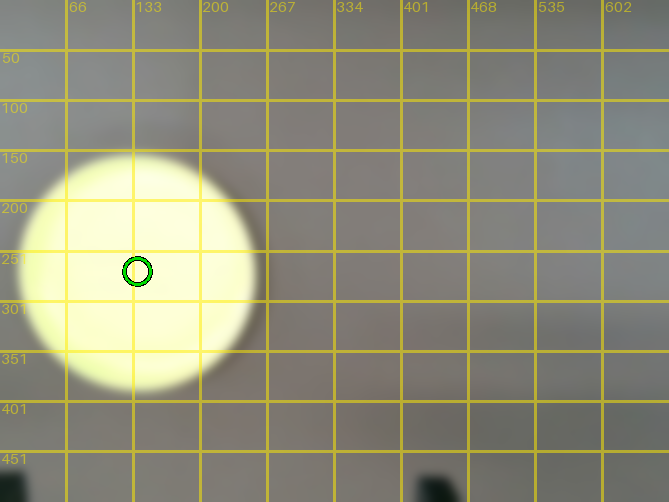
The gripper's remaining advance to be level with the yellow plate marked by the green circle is 36.6 cm.
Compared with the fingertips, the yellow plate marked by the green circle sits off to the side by 9.4 cm to the left.
